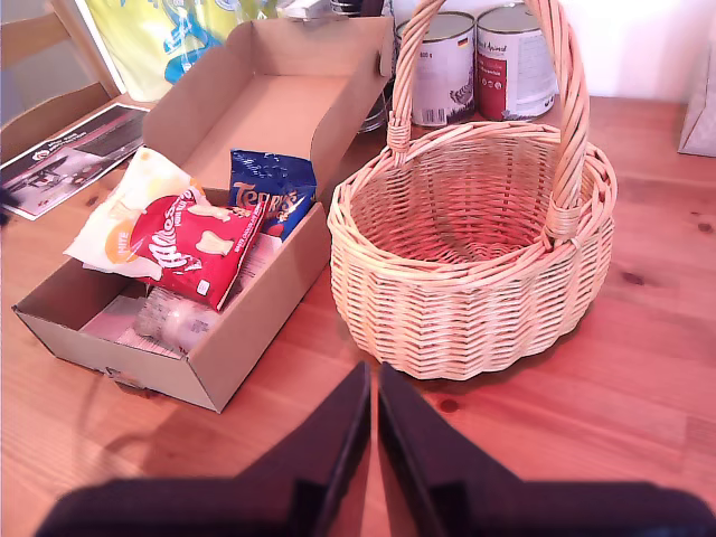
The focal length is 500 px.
Check which of the spot at [407, 102] and the tall arched handle at [567, 145] is farther from the camera.
[A] the tall arched handle at [567, 145]
[B] the spot at [407, 102]
[B]
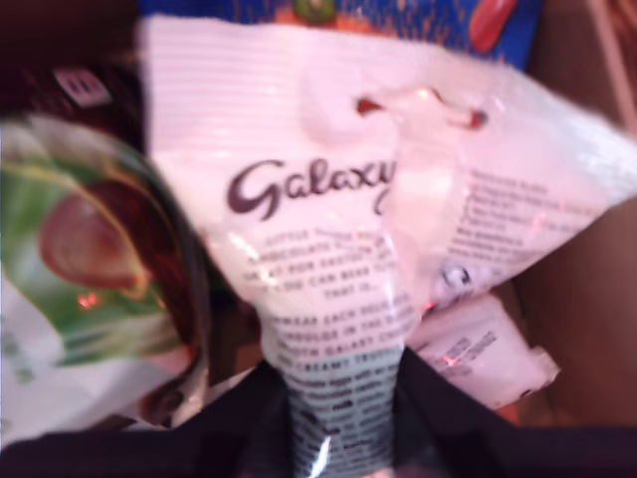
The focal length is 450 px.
Check which of the spot at [340, 434] and the spot at [541, 222] is farther from the camera.
[A] the spot at [340, 434]
[B] the spot at [541, 222]
[B]
